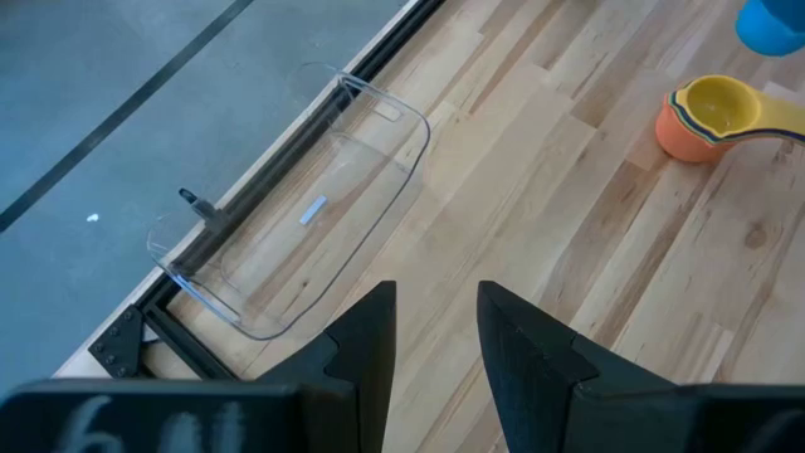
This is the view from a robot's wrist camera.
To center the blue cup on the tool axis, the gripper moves thirty-one centimetres to the right and ten centimetres up.
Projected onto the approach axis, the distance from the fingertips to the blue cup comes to thirty centimetres.
